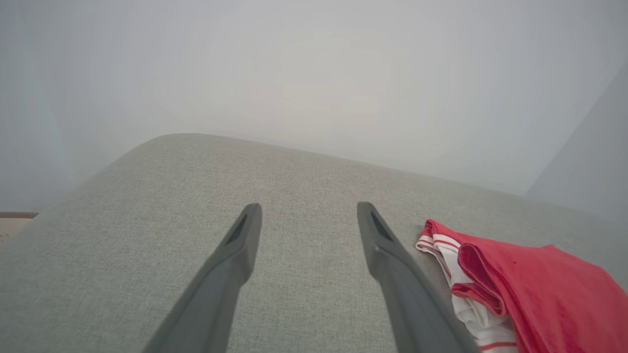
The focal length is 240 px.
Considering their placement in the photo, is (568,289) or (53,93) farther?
(53,93)

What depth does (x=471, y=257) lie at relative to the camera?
0.683ft

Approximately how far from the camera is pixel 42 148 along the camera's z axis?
1.996ft

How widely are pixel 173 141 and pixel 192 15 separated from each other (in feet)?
0.89

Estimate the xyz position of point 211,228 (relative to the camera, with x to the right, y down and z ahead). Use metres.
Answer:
(-0.108, 0.064, 0.258)

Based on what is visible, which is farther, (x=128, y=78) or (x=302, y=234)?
(x=128, y=78)

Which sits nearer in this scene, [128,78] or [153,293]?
[153,293]

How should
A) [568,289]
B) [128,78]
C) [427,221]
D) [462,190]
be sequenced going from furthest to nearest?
[128,78] → [462,190] → [427,221] → [568,289]

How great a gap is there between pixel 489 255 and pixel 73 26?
0.81 meters

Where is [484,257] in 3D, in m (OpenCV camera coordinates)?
(0.147, 0.075, 0.200)

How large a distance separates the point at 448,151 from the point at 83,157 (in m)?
1.01

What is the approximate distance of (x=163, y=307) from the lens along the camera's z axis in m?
0.19

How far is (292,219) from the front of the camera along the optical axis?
0.949ft

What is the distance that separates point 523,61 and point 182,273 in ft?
2.51

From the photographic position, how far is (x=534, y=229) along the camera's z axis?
1.137ft

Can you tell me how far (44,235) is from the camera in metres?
0.22

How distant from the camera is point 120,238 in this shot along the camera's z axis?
0.23 m

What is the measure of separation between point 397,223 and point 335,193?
3.65 inches

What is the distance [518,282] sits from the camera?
7.53 inches

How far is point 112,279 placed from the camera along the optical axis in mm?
198

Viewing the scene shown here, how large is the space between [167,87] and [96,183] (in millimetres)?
330

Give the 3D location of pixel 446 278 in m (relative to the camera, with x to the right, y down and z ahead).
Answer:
(0.141, 0.115, 0.248)

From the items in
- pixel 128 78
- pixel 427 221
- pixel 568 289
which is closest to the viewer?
pixel 568 289
